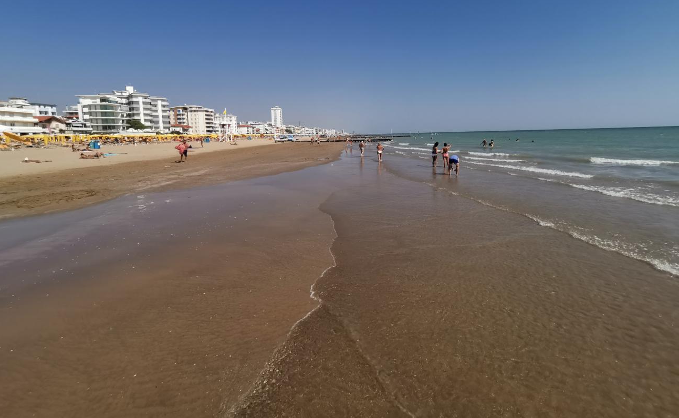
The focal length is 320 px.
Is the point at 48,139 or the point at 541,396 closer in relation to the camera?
the point at 541,396

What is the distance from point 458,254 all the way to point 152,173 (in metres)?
19.0

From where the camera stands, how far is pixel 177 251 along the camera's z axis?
6.25 m

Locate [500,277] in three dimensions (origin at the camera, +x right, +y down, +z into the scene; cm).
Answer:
(262, 111, 517)

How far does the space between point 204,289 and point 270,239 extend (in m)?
2.39

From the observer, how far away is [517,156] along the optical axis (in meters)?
33.9

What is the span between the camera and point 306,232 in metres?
7.57

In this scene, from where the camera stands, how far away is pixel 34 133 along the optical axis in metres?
61.4

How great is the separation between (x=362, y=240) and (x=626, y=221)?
7.04 meters

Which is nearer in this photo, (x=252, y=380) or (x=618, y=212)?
(x=252, y=380)

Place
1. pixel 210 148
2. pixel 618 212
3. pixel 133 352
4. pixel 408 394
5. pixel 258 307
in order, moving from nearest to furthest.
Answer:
pixel 408 394
pixel 133 352
pixel 258 307
pixel 618 212
pixel 210 148

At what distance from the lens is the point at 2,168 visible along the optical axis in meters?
20.0

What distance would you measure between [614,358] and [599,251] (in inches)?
150

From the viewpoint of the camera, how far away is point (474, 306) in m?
4.26

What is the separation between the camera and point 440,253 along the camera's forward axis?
6239 mm

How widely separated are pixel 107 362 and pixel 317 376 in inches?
83.8

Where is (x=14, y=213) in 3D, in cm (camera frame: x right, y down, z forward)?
(-946, 15, 930)

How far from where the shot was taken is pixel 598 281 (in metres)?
4.96

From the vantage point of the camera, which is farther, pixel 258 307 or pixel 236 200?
pixel 236 200

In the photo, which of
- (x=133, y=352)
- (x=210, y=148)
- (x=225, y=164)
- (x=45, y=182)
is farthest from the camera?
(x=210, y=148)

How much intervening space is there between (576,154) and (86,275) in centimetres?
4227

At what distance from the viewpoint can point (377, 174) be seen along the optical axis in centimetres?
1952

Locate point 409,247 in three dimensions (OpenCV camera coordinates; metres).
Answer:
(1.45, 0.80, 6.56)
